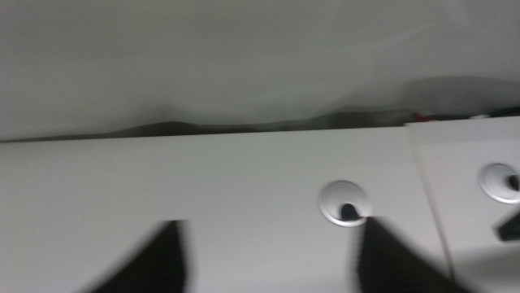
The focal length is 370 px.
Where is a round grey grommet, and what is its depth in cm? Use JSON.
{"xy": [344, 203], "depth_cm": 41.4}
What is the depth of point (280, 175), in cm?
43.0
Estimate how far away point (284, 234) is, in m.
0.39
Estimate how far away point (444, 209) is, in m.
0.42
